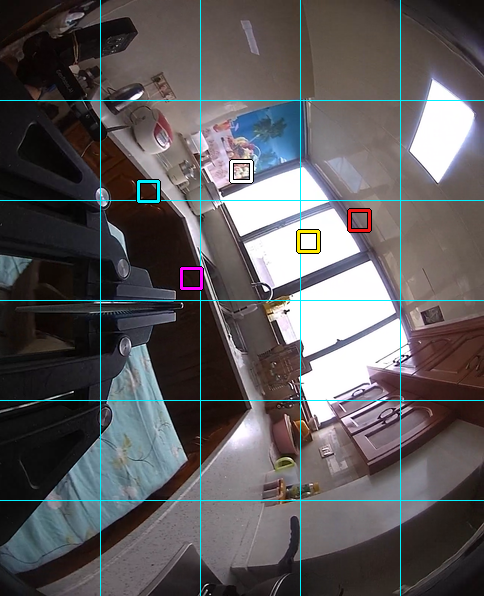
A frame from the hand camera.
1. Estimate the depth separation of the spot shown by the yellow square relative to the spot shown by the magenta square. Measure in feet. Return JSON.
{"value_ft": 2.0}
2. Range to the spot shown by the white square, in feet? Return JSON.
{"value_ft": 7.2}
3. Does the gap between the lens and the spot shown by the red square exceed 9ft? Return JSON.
{"value": false}
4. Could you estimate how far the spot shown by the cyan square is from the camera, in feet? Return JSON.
{"value_ft": 4.1}
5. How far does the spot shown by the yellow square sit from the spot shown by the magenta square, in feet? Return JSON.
{"value_ft": 4.2}
